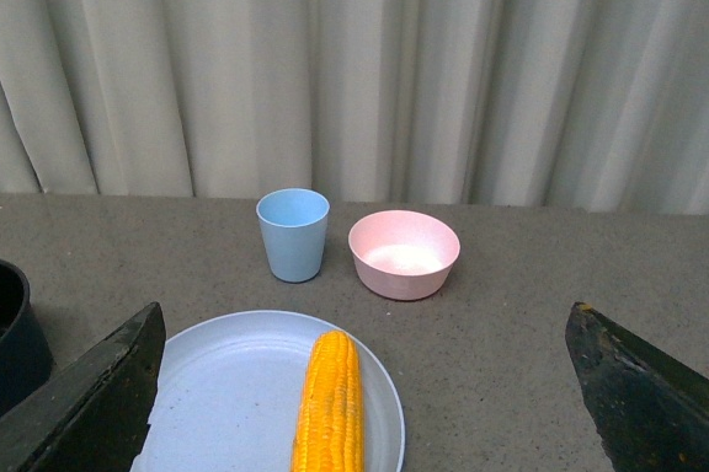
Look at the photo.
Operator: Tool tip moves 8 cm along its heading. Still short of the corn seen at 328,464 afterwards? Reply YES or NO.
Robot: YES
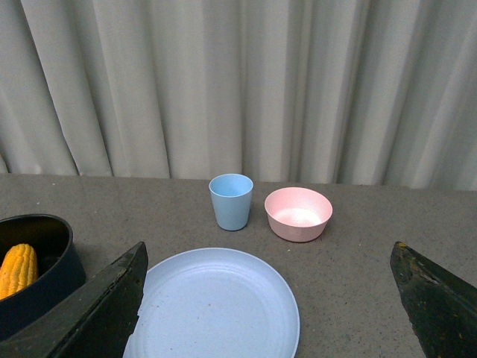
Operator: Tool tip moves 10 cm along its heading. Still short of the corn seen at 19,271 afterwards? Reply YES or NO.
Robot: YES
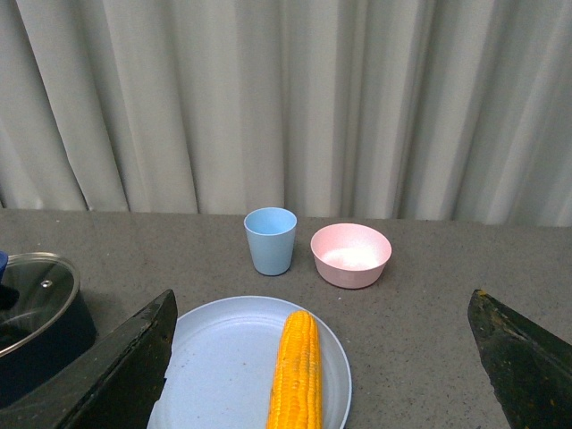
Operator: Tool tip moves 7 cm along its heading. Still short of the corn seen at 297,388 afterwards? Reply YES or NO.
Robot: YES
